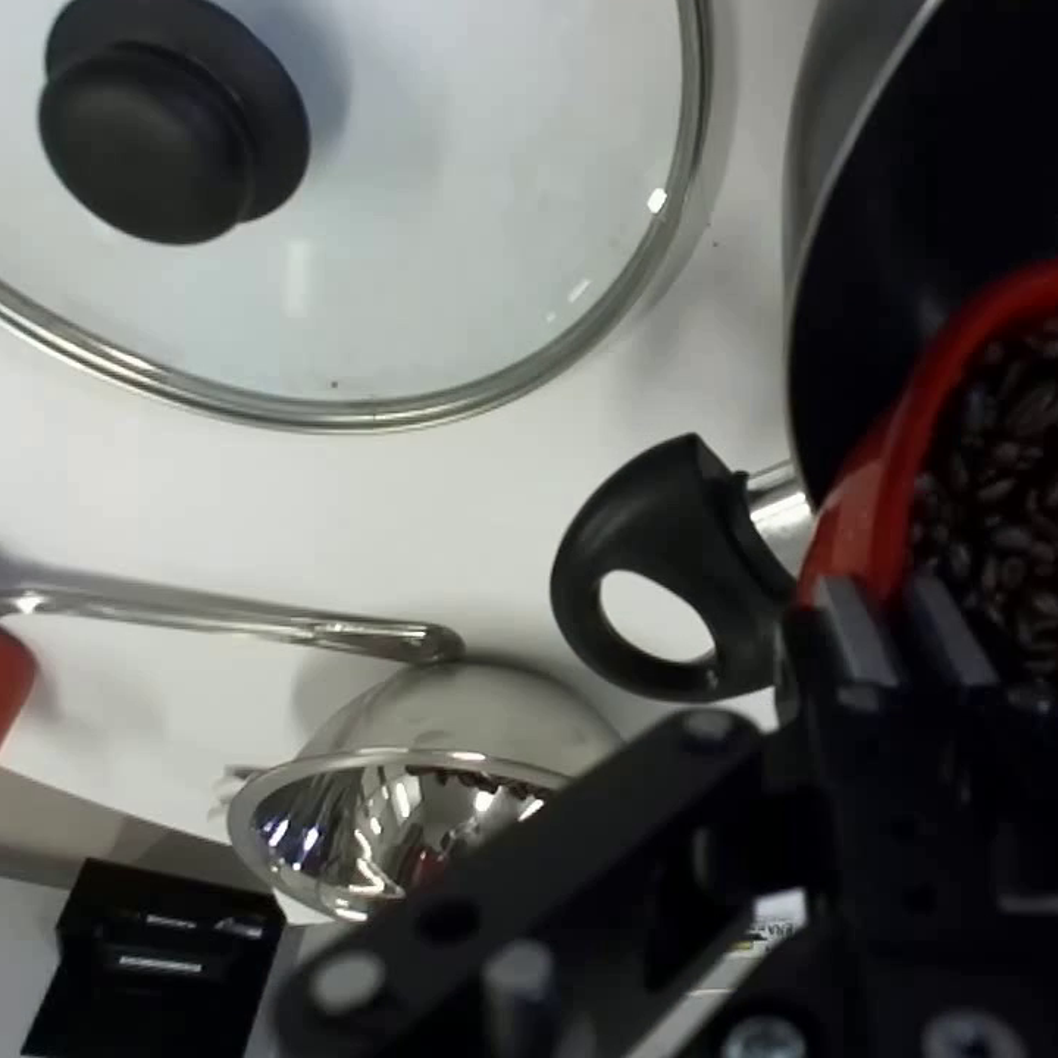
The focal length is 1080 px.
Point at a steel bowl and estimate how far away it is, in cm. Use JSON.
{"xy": [447, 751], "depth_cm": 39.7}
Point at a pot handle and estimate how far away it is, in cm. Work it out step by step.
Pixel: (661, 526)
Edge pixels: (562, 634), (761, 542)
Span in the image = √((761 − 562)² + (634 − 542)²) = 219 px
Real span ≈ 5.5 cm
Depth = focal length × real span ÷ span in the image = 1080 × 5.5 ÷ 219 = 27.1 cm
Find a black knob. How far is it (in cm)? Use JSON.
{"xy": [172, 115], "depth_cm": 22.9}
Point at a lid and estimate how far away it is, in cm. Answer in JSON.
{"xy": [271, 144], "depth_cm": 25.3}
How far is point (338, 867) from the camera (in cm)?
49.3
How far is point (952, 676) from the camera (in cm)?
13.9
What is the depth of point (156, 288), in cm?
33.2
